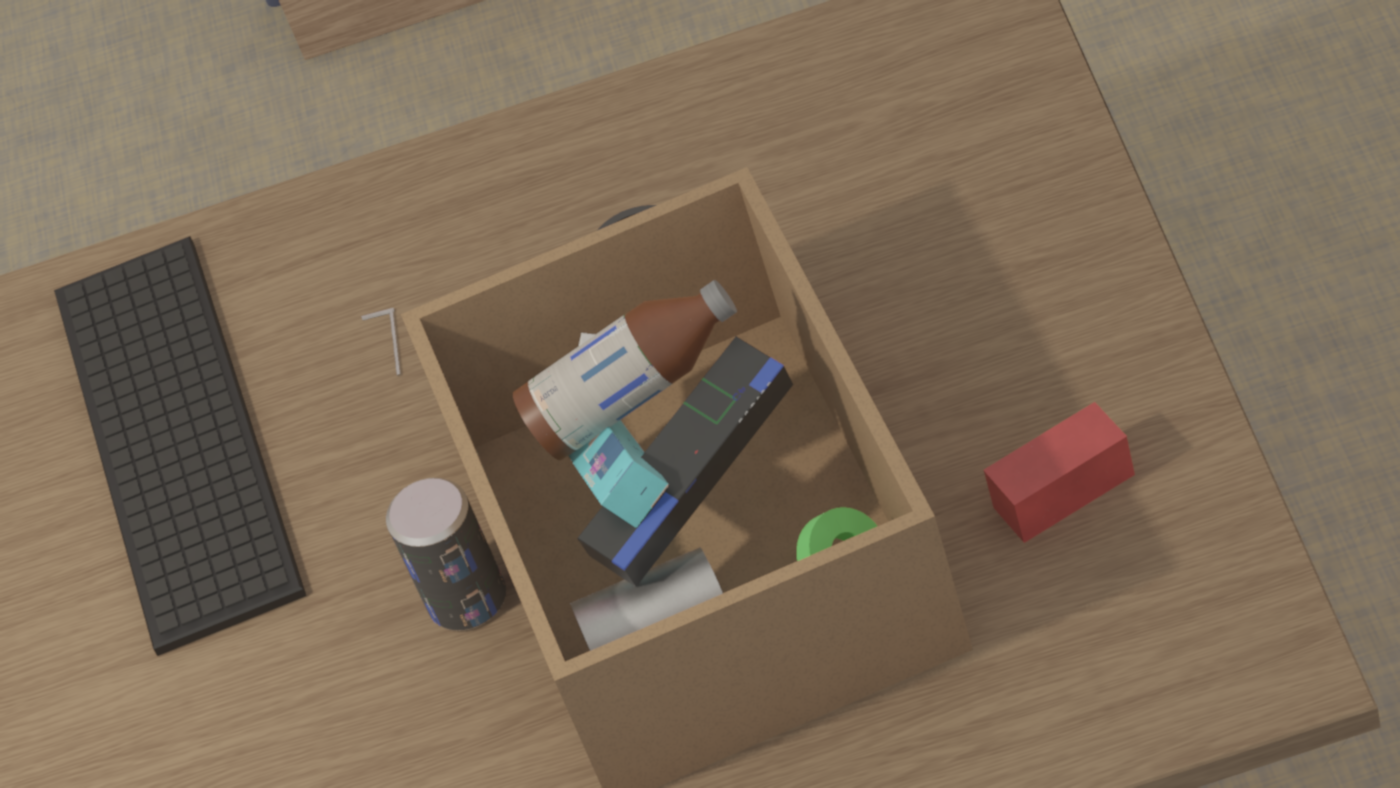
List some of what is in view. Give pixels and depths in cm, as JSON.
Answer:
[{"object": "can", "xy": [446, 554], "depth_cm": 278.2}, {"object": "block", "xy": [1059, 472], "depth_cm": 276.5}]

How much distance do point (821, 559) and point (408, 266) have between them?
0.66m

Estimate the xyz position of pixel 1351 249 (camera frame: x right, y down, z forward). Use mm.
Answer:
(682, -151, 3766)

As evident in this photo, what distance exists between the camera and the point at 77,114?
434.1 centimetres

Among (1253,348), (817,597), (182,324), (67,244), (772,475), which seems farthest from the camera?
(67,244)

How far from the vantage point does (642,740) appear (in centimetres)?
267.7

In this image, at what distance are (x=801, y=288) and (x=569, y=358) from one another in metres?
0.19

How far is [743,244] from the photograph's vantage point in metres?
2.92

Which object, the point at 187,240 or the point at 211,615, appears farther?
the point at 187,240

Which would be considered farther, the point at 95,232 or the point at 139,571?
the point at 95,232

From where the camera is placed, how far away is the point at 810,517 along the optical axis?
2.85m

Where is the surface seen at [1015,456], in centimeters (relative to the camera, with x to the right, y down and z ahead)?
(24.4, 4.8, 278.4)

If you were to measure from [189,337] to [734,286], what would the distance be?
500 millimetres

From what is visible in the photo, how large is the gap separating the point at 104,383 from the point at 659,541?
0.62 metres

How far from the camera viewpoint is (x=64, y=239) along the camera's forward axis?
420.9cm

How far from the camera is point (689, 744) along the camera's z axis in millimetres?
2700

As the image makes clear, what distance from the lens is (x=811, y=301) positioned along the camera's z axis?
2769mm

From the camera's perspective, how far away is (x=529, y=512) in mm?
2918
